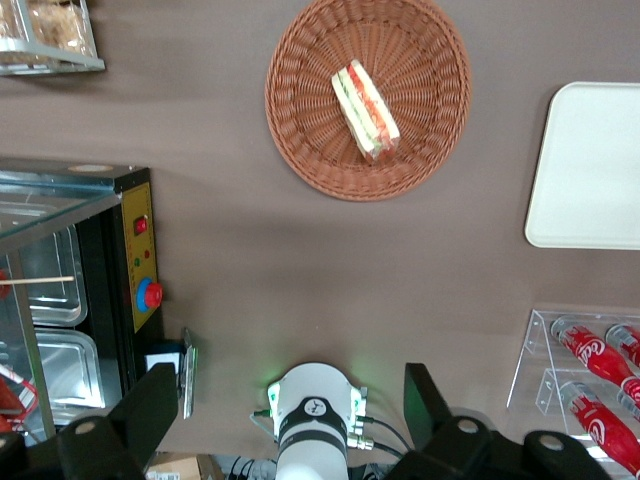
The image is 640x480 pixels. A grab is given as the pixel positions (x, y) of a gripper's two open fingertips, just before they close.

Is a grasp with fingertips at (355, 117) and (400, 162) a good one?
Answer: No

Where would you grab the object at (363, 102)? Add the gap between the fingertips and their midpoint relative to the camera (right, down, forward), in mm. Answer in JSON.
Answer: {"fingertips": [[350, 139], [396, 117]], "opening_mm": 67, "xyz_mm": [69, -158, 526]}

